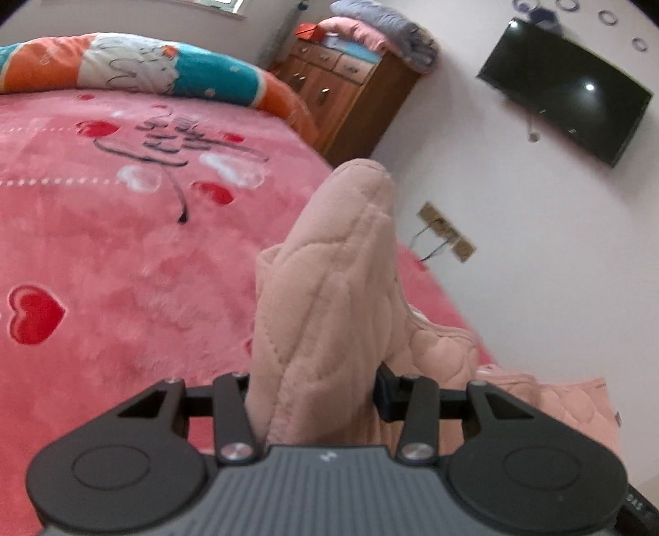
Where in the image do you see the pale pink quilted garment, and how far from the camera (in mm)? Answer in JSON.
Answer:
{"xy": [329, 288], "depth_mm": 96}

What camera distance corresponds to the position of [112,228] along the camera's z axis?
9.14 inches

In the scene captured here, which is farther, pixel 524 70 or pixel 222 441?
pixel 524 70

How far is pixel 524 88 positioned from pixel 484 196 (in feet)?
1.655

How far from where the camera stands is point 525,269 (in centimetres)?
101.8

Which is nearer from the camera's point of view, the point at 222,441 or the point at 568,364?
the point at 222,441

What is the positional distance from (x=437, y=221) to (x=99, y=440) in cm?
139.6

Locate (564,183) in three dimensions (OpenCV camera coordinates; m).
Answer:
(0.877, -0.397, 0.846)

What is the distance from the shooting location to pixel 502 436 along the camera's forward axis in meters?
0.060

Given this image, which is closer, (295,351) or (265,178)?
(295,351)

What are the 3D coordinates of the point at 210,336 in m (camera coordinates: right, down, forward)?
(-0.089, 0.034, 0.217)

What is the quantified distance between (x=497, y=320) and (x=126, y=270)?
1264 mm

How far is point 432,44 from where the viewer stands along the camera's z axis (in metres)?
1.011

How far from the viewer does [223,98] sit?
64.9 cm

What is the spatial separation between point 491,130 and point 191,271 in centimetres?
129.5

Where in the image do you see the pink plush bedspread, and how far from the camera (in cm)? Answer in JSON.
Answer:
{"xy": [102, 256], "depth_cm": 20.9}

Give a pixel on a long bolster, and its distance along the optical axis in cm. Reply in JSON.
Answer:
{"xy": [136, 70], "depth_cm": 47.2}

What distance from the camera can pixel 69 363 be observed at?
143 mm

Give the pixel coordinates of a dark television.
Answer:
(564, 91)

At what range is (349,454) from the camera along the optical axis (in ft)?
0.201

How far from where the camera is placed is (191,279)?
24.5 cm
